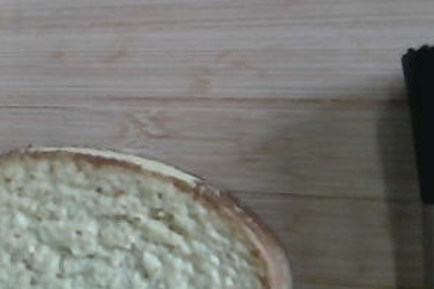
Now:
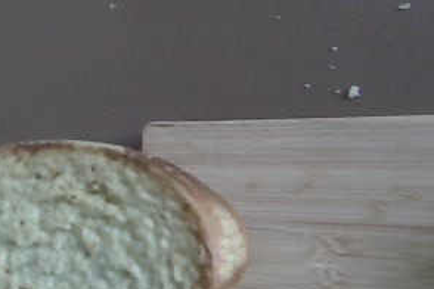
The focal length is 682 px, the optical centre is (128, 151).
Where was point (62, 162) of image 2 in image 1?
moved
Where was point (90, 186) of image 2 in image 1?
moved
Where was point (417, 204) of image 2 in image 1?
[247, 71]
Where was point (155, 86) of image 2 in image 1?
out of view
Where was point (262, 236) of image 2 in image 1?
[66, 116]
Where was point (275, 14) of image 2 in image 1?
out of view
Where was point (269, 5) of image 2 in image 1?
out of view
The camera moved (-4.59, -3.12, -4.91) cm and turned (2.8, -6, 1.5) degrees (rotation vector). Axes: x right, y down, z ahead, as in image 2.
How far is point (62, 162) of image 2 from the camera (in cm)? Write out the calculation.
In image 1: it moved, so can't triangulate
Depth by eye ≈ 14.9 cm
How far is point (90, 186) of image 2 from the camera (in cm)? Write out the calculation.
In image 1: it moved, so can't triangulate
Depth by eye ≈ 14.6 cm
